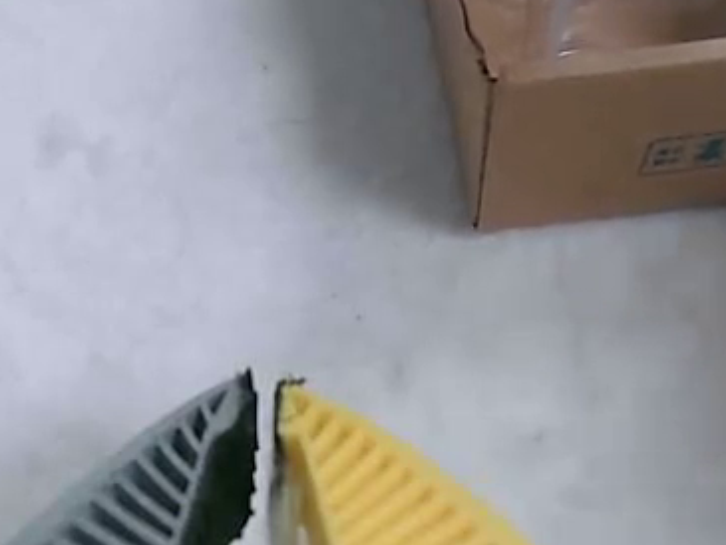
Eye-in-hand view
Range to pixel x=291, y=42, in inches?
Depth: 9.0 inches.
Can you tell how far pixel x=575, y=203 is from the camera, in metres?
Roughly 0.191 metres from the viewpoint.
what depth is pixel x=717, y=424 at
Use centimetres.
Maybe 17.7 centimetres.
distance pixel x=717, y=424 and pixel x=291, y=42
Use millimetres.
They're about 133 millimetres apart.
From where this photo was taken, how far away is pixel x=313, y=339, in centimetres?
Estimated at 19.1 centimetres.
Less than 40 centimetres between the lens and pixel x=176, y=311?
Yes
